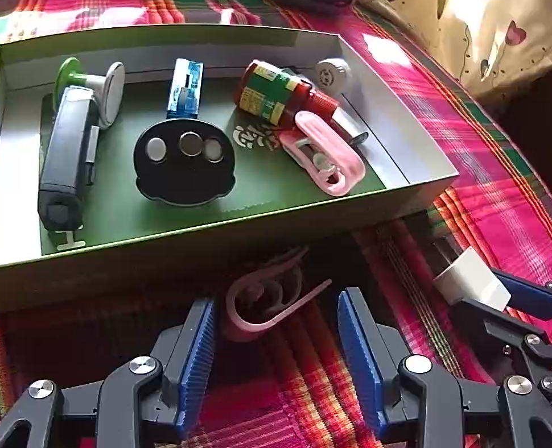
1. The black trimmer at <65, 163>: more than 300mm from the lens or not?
No
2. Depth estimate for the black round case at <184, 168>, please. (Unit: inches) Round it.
Roughly 6in.
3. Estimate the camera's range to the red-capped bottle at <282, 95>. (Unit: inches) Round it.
Somewhere near 7in.
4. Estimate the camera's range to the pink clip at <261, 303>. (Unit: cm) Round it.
Around 14cm.
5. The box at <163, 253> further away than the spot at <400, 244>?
No
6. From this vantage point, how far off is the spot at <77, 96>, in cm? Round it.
About 14cm from the camera.
